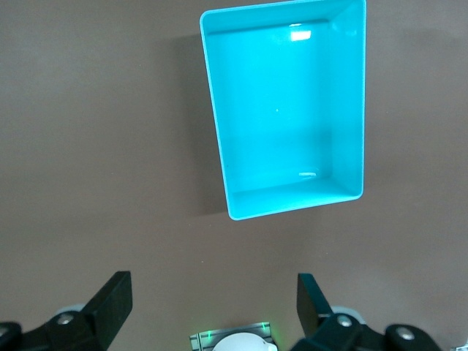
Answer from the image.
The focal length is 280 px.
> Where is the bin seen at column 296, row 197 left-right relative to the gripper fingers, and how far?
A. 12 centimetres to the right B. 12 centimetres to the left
A
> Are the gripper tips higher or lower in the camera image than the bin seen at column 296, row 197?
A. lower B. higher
A
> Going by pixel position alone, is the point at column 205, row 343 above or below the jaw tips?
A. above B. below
B
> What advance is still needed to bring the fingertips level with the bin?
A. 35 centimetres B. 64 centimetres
A
